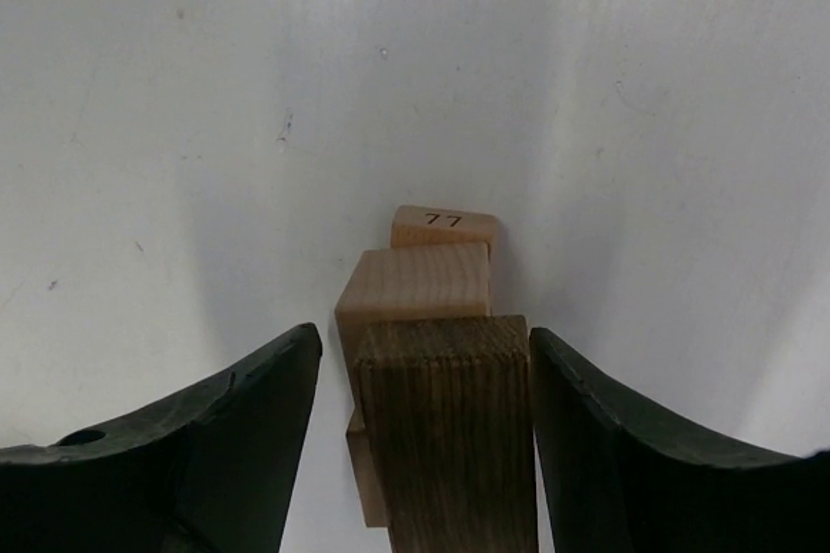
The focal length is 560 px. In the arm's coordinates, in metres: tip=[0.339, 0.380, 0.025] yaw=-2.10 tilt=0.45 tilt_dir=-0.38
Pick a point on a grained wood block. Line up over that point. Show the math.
Grained wood block: at (447, 398)
Spot straight below the gripper: (420, 337)
Gap right in the image ≈ 0.011 m
Gap up in the image ≈ 0.019 m (measured in the arm's xy plane; from this camera angle, the point appears below the landing spot)
Image right, in the arm's axes = (cos(yaw), sin(yaw)) = (cos(-2.10), sin(-2.10)) = (-0.505, -0.863)
Image up, in the arm's axes = (-sin(yaw), cos(yaw)) = (0.863, -0.505)
Move = gap right · image right + gap up · image up = 0.011 · (-0.505, -0.863) + 0.019 · (0.863, -0.505) = (0.011, -0.019) m
Goal = tip + move = (0.339, 0.380) + (0.011, -0.019) = (0.350, 0.361) m
Length of the move = √(0.011² + (-0.019)²) = 0.022 m
Lined up already (within 0.02 m)? 0.022 ≥ 0.02, so no
